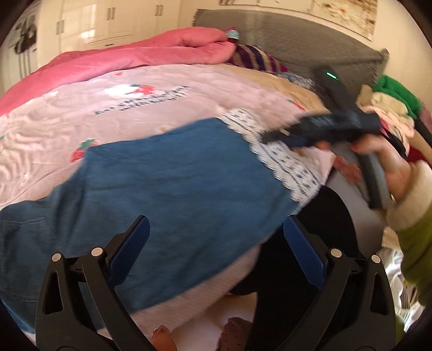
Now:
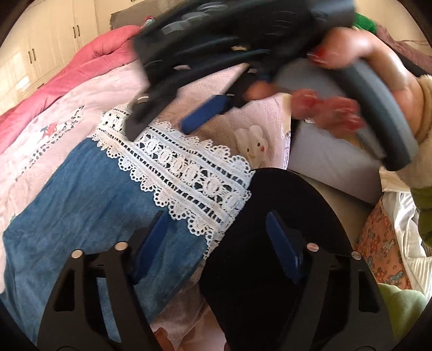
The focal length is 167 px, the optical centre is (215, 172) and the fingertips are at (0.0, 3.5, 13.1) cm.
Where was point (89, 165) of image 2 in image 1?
[226, 138]
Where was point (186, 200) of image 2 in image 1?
[292, 181]
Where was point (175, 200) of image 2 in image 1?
[287, 178]
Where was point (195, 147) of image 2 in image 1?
[299, 158]
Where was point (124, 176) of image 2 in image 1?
[253, 155]
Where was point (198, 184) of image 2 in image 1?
[299, 175]
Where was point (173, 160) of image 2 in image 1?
[287, 159]
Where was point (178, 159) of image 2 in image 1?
[290, 160]
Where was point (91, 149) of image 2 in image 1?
[226, 128]
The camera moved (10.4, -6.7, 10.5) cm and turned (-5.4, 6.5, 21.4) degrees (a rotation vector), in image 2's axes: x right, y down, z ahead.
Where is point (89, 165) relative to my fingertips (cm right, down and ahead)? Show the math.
In image 1: (226, 138)
Lens distortion: too large to triangulate
Estimated depth ~ 14.5 cm
Right of the camera ~ -13.9 cm
Down from the camera ~ -0.7 cm
From the fingertips = (right, down, depth) - fingertips = (-13.9, -0.7, 14.5) - (0.0, 3.5, 13.1) = (-13.9, -4.2, 1.4) cm
Would closing now pinch that exact spot? no
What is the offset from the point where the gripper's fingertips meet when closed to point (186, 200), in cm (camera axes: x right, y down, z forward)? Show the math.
In image 1: (292, 181)
Lens distortion: too large to triangulate
Estimated depth ~ 12.6 cm
Right of the camera = (x - centre x) * depth / focal length = (186 - 215) * 12.6 / 167 = -2.2 cm
Down from the camera = (y - centre y) * depth / focal length = (200 - 172) * 12.6 / 167 = 2.1 cm
From the fingertips = (right, down, depth) - fingertips = (-2.2, 2.1, 12.6) - (0.0, 3.5, 13.1) = (-2.2, -1.4, -0.5) cm
Would closing now pinch that exact spot? maybe
